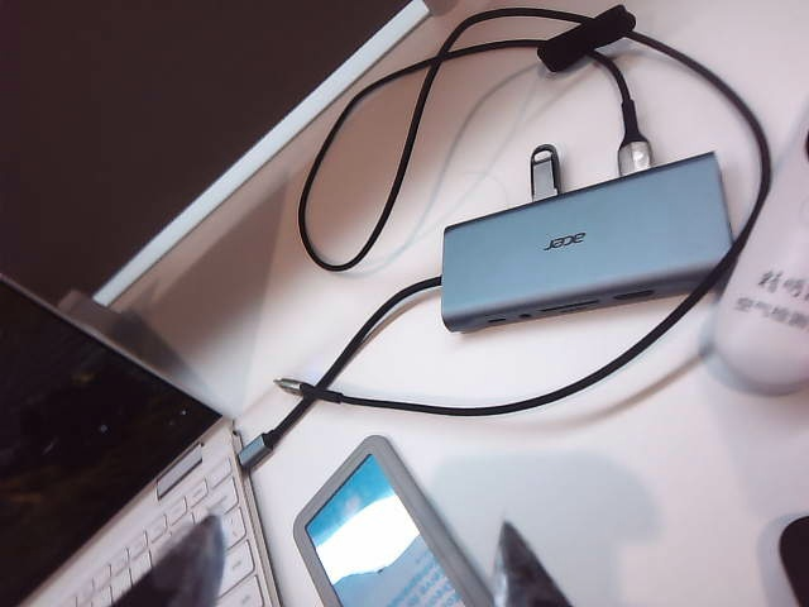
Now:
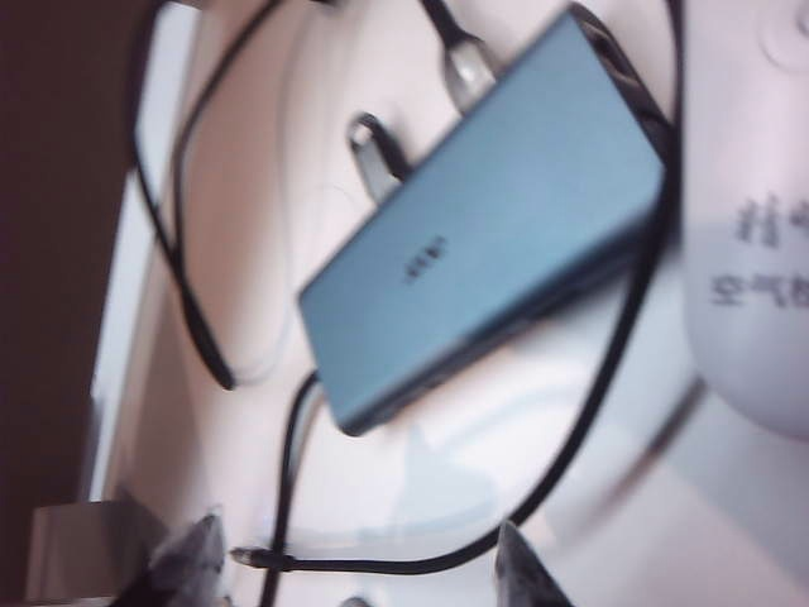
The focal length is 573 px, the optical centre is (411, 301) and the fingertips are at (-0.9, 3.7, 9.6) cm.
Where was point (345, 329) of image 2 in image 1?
[479, 260]
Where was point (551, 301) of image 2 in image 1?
[634, 291]
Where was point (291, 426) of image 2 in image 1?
[385, 309]
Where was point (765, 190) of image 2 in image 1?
[779, 269]
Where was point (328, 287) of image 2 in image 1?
[474, 231]
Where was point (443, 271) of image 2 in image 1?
[574, 251]
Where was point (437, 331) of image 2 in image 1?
[551, 284]
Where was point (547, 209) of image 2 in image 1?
[657, 243]
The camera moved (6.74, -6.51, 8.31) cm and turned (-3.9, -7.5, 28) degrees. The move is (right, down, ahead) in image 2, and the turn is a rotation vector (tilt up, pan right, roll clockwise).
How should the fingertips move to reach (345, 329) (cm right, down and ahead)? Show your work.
In image 1: (479, 260)
Lens distortion: small
Corrected for the turn = (479, 260) rotated by (3.9, 7.5, -28) degrees = (517, 174)
Disparity in x = 517 - 345 = 172 px
Pixels from centre = 517 - 411 = 106 px
Depth = (focal length * move right - pixels from centre * move ahead) / disparity = (573 * 6.74 - 106 * 8.31) / 172 = (3862.02 - 880.86) / 172 = 2981.16 / 172 = 17.3 cm
Right of the camera = (x - centre x) * depth / focal length = (345 - 411) * 17.3 / 573 = -2.0 cm
Down from the camera = (y - centre y) * depth / focal length = (329 - 301) * 17.3 / 573 = 0.8 cm
From the fingertips = (right, down, depth) - fingertips = (-2.0, 0.8, 17.3) - (-0.9, 3.7, 9.6) = (-1.1, -2.9, 7.7) cm
Between the fingers? no
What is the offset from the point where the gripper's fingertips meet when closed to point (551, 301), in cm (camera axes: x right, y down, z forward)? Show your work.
In image 1: (634, 291)
Lens distortion: small
Corrected for the turn = (634, 291) rotated by (3.9, 7.5, -28) degrees = (682, 122)
Disparity in y = 122 - 301 = -179 px
Pixels from centre = 122 - 301 = -179 px
Depth = (focal length * move down - pixels from centre * move ahead) / disparity = (573 * (-6.51) - (-179) * 8.31) / (-179) = (-3730.23 - (-1487.49)) / (-179) = -2242.74 / (-179) = 12.5 cm
Right of the camera = (x - centre x) * depth / focal length = (551 - 411) * 12.5 / 573 = 3.1 cm
Down from the camera = (y - centre y) * depth / focal length = (301 - 301) * 12.5 / 573 = 0.0 cm
From the fingertips = (right, down, depth) - fingertips = (3.1, 0.0, 12.5) - (-0.9, 3.7, 9.6) = (4.0, -3.7, 2.9) cm
Between the fingers? no
